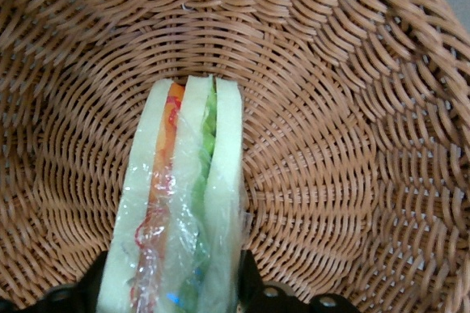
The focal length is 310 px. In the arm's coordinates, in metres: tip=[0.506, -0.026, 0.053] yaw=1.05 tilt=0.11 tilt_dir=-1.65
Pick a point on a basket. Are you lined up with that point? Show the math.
Basket: at (346, 56)
Where the gripper would land: (190, 262)
Offset right in the image ≈ 0.080 m
Offset up in the image ≈ 0.105 m
Image right, in the arm's axes = (cos(yaw), sin(yaw)) = (cos(1.05), sin(1.05)) = (0.498, 0.867)
Image up, in the arm's axes = (-sin(yaw), cos(yaw)) = (-0.867, 0.498)
Move = offset right * image right + offset up * image up = 0.080 * (0.498, 0.867) + 0.105 * (-0.867, 0.498) = (-0.051, 0.122) m
New position = tip + move = (0.506, -0.026) + (-0.051, 0.122) = (0.455, 0.096) m
Distance to move = sqrt((-0.051)^2 + 0.122^2) = 0.132 m
Lined up (within 0.02 m)? 0.132 >= 0.02, so no
